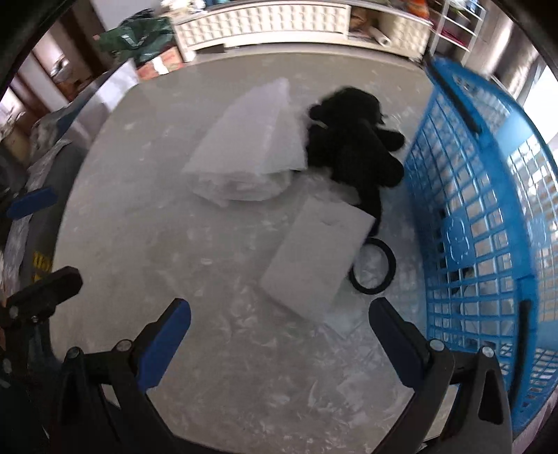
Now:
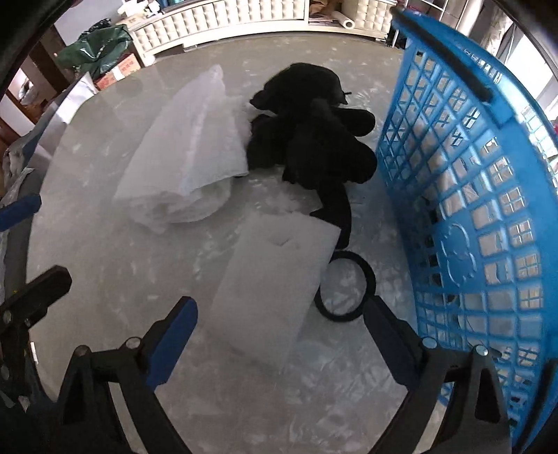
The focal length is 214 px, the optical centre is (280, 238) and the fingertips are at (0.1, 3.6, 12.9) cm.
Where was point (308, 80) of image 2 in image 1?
[356, 102]
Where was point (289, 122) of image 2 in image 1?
[338, 135]
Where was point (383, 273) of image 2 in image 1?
[400, 265]
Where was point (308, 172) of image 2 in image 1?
[353, 173]
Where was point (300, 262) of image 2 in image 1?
[343, 239]
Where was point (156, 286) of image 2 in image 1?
[211, 251]
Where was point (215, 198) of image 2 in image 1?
[276, 184]
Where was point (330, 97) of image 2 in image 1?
[371, 118]
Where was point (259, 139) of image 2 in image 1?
[315, 145]
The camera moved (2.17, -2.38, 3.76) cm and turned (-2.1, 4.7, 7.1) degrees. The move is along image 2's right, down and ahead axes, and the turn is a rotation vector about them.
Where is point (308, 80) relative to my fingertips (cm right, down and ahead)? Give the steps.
Match in image 1: (356, 102)
Lens distortion: too large to triangulate
Depth ≈ 13.4 cm
Right of the camera ≈ 2.2 cm
Down from the camera ≈ -12.3 cm
Offset = (right, down, depth) - fingertips = (2.2, -12.3, 13.4) - (0.1, 3.6, 12.9) = (2.1, -15.9, 0.5) cm
Would closing now pinch that exact spot? no
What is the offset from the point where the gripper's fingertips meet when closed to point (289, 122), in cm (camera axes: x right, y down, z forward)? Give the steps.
Match in image 1: (338, 135)
Lens distortion: too large to triangulate
Depth ≈ 14.3 cm
Right of the camera ≈ 0.7 cm
Down from the camera ≈ -8.6 cm
Offset = (right, down, depth) - fingertips = (0.7, -8.6, 14.3) - (0.1, 3.6, 12.9) = (0.6, -12.2, 1.4) cm
Would closing now pinch that exact spot? no
